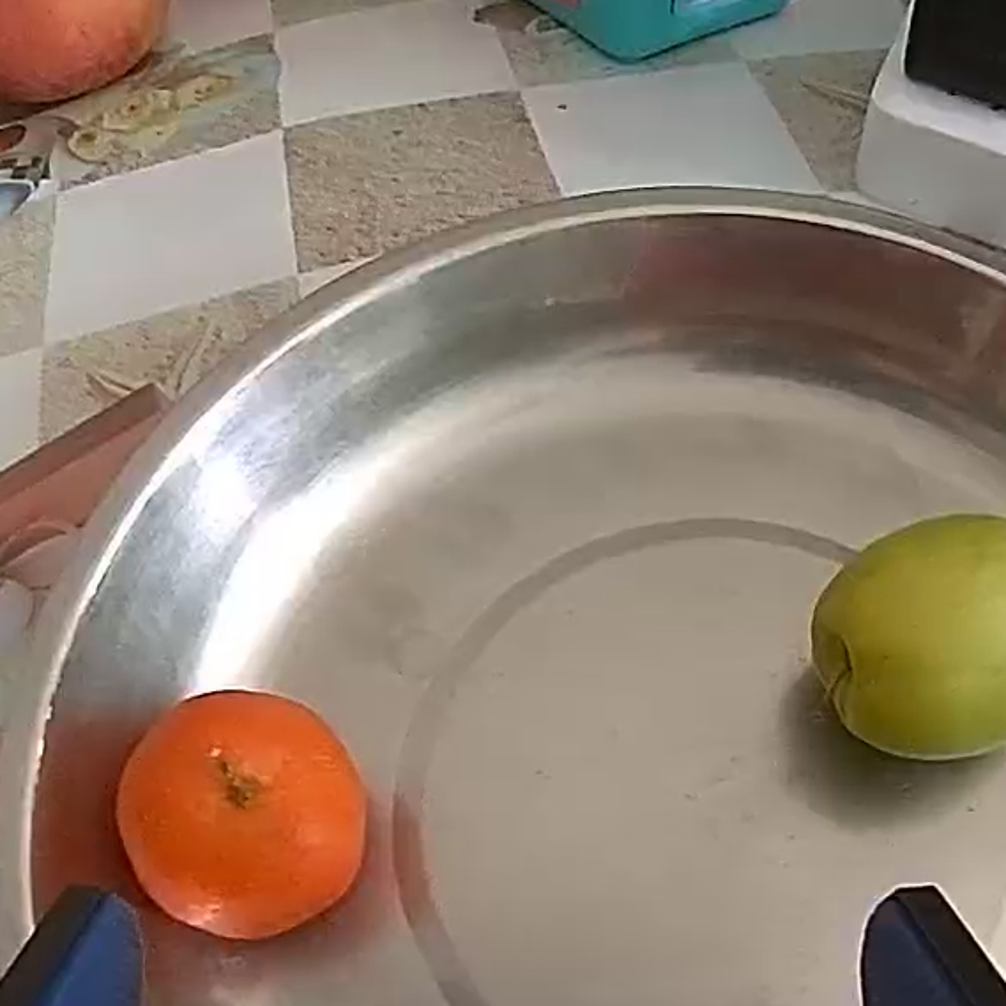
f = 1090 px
With x counting up from the image's left edge, would assigning the orange at column 241, row 814's x to the green fruit at column 953, row 632 by mistake give an x that is too small or too large?
A) too small
B) too large

A

With only rightward moves allowed in the camera's view, which of the orange at column 241, row 814 or the green fruit at column 953, row 632 should be moved to close the gap between them?
A) the orange
B) the green fruit

A

Pulling a blind down over this picture from the top, which disappears first: the orange at column 241, row 814 or the green fruit at column 953, row 632?
A) the orange
B) the green fruit

B

